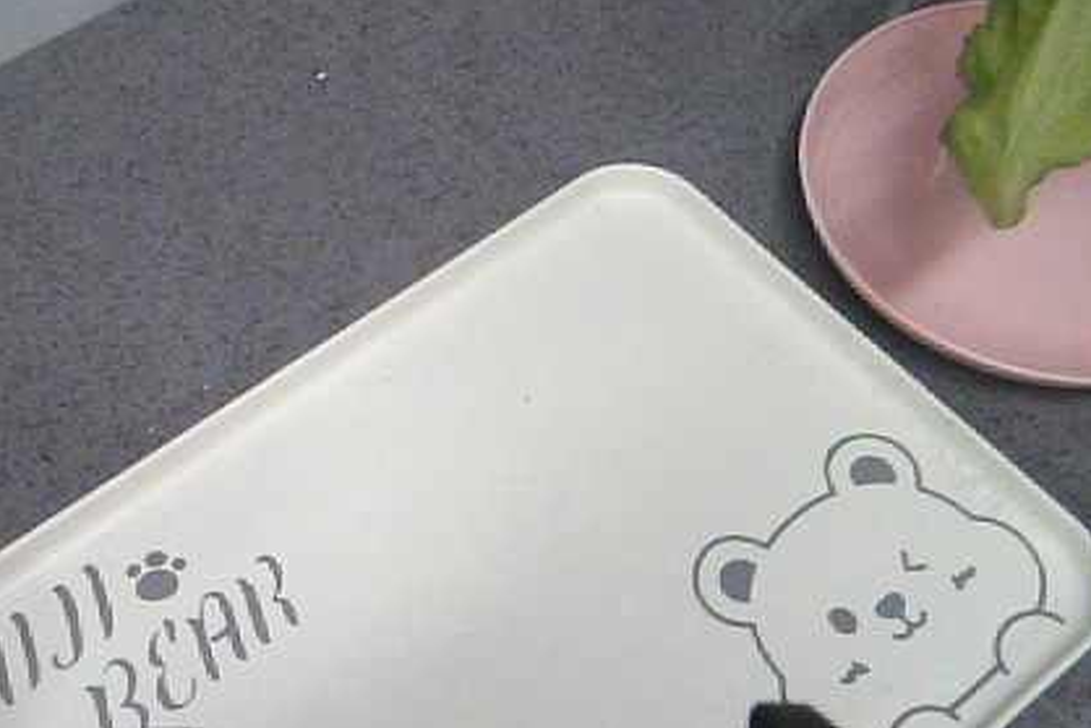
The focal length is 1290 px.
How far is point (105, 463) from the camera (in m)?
0.492
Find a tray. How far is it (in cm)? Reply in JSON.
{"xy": [476, 583], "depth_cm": 46.5}
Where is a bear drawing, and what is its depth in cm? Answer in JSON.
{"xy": [888, 598], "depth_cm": 46.4}
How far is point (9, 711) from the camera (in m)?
0.443
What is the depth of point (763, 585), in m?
0.466
